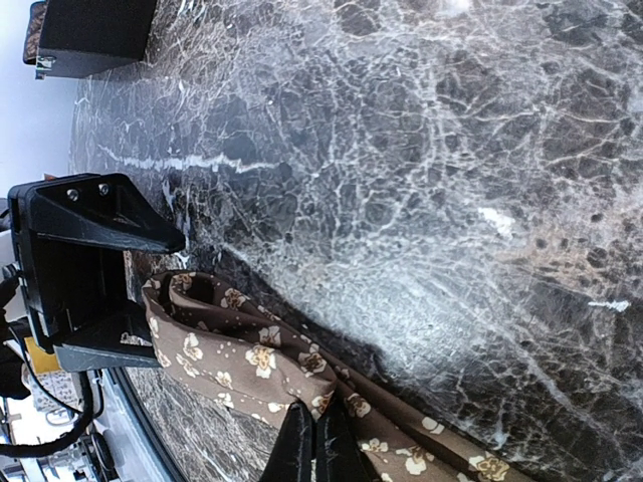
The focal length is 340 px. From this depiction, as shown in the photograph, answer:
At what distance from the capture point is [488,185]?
6.4 cm

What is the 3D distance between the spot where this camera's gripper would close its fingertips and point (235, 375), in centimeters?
2.7

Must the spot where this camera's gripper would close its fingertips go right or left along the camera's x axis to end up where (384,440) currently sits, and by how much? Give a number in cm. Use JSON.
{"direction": "right", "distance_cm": 1.8}

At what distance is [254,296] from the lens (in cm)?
12.1

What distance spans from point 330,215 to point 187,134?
0.312 ft

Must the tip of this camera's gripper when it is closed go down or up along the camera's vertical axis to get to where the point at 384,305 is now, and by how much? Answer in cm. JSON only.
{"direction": "up", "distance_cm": 3.6}

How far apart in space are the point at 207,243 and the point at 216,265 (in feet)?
0.037

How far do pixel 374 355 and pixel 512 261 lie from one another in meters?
0.044

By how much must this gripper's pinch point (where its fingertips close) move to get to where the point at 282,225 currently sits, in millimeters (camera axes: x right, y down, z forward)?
(-10, -57, 14)

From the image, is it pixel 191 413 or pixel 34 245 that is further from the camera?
pixel 191 413

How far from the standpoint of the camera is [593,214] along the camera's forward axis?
0.049 meters

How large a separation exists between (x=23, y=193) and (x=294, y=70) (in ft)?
0.474

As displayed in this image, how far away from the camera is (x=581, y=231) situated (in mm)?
51

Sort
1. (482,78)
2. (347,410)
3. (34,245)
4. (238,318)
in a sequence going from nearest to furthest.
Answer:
(482,78) → (347,410) → (238,318) → (34,245)

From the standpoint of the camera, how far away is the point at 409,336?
0.262 ft

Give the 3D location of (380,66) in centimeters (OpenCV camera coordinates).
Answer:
(1.7, -4.4, 7.8)

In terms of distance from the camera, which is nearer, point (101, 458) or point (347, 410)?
point (347, 410)

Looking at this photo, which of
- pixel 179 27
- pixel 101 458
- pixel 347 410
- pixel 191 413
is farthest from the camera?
pixel 101 458

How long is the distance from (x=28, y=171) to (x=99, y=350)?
0.545m

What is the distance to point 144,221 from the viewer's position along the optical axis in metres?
0.155

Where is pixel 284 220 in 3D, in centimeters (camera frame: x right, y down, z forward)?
(-0.8, -0.7, 10.7)

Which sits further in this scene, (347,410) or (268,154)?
(268,154)

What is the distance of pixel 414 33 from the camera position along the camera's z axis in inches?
2.78

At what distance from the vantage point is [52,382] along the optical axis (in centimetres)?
55.6

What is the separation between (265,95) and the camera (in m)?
0.109

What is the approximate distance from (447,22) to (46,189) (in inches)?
6.99

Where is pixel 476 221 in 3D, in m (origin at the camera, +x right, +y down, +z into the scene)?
(0.035, -0.004, 0.067)
